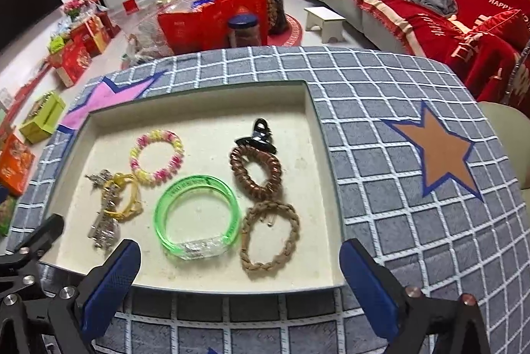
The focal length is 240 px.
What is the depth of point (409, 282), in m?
0.147
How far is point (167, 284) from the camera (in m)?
0.177
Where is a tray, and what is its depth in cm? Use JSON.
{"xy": [207, 119], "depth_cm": 27.2}
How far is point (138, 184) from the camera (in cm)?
23.5
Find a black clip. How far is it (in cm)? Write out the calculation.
Location: (261, 133)
Edges: (255, 148), (262, 118)
Apparent size = sqrt((262 - 255)**2 + (148 - 118)**2) = 31 px
Actual size ~ 3.1 cm
Distance from the camera = focal length * actual size / apparent size = 240 * 3.1 / 31 = 24.0 cm
